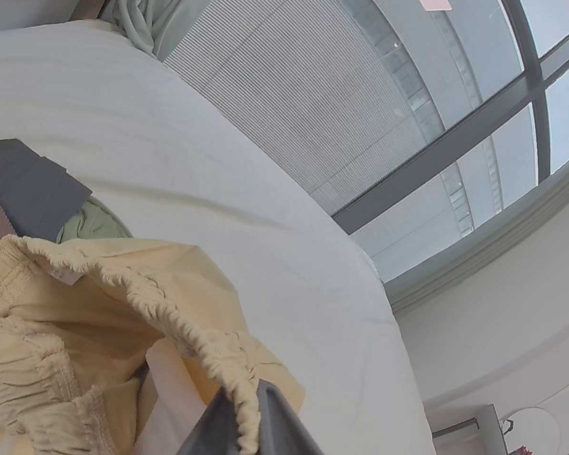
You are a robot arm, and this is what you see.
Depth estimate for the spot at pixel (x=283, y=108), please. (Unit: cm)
The spot at pixel (x=283, y=108) sits 116.9 cm from the camera.
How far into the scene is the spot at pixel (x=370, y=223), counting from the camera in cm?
The depth of the spot at pixel (x=370, y=223) is 152.3 cm.
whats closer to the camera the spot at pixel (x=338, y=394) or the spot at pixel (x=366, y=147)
Looking at the spot at pixel (x=338, y=394) and the spot at pixel (x=366, y=147), the camera sits closer to the spot at pixel (x=338, y=394).
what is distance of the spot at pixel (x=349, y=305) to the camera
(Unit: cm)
From the look of it, the spot at pixel (x=349, y=305) is 79.7 cm from the camera.
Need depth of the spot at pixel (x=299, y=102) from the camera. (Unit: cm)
The estimated depth of the spot at pixel (x=299, y=102) from the camera is 116.0 cm.
